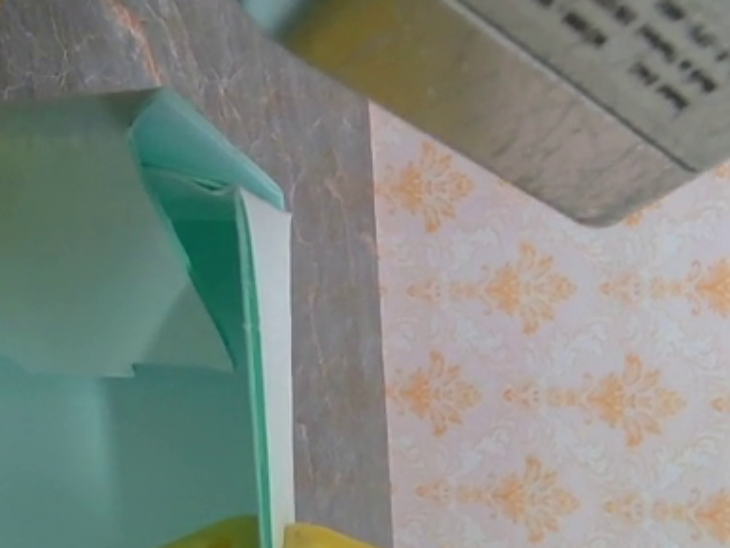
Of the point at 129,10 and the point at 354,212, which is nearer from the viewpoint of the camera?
the point at 129,10

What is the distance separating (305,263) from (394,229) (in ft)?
0.472

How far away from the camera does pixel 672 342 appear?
0.477m

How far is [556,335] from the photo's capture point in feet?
1.625

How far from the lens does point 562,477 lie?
0.506 metres

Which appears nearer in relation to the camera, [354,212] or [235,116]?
[235,116]

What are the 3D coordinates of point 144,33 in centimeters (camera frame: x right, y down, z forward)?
(-7.5, -8.2, 24.6)

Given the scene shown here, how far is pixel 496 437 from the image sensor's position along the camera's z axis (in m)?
0.514

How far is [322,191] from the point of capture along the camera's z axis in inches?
16.16

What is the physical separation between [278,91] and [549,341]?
252mm

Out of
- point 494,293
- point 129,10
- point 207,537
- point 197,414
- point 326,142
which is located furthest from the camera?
point 494,293

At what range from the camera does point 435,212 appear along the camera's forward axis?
0.506 m

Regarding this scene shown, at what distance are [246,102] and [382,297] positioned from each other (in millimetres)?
230

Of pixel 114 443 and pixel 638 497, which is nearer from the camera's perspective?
pixel 114 443

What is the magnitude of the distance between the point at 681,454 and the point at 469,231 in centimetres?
19.2

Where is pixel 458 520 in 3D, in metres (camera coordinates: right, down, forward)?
(0.065, 0.174, 0.528)

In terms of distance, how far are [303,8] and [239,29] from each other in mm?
279

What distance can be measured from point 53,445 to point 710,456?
1.490ft

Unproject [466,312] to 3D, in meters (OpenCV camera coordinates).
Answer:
(0.067, 0.026, 0.509)

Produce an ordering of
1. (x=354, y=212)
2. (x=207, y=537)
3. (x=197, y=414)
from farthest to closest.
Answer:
(x=354, y=212) → (x=197, y=414) → (x=207, y=537)

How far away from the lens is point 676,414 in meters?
0.482

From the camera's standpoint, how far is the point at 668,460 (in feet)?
1.595

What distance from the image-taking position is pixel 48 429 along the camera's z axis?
0.119 meters
